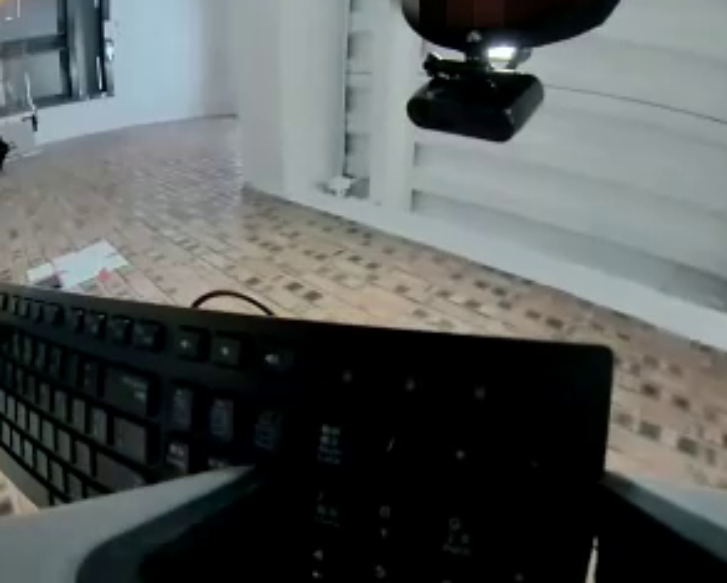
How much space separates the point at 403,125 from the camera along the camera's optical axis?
62.92 inches

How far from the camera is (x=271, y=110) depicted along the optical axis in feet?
5.441

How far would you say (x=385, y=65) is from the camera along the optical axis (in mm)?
1423

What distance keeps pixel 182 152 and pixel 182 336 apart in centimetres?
329.7

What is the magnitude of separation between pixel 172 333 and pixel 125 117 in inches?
223.19

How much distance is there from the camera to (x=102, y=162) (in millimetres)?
2695

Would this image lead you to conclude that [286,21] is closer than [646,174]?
No

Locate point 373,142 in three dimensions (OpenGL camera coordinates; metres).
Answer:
(0.032, 0.663, -1.613)

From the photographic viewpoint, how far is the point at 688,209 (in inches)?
39.25

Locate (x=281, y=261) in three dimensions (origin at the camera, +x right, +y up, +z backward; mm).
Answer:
(-256, 92, -1176)

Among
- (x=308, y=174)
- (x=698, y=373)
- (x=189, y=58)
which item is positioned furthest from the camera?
(x=189, y=58)

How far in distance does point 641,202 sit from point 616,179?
0.409 feet

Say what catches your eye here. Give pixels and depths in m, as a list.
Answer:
- keyboard [383, 497]: 0.094 m

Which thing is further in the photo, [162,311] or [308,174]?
[308,174]

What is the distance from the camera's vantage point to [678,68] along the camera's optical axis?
85.2 centimetres

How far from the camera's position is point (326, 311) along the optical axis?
93.0 cm

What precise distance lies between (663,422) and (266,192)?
1825 mm

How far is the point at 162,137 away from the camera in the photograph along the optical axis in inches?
133.17
